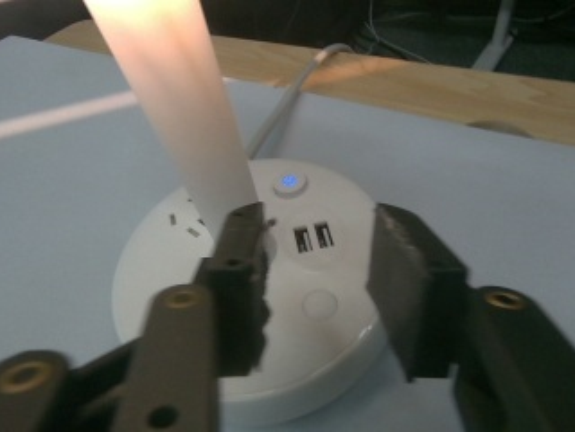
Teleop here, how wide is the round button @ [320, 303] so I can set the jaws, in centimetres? 1.2
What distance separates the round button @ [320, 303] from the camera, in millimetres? 138
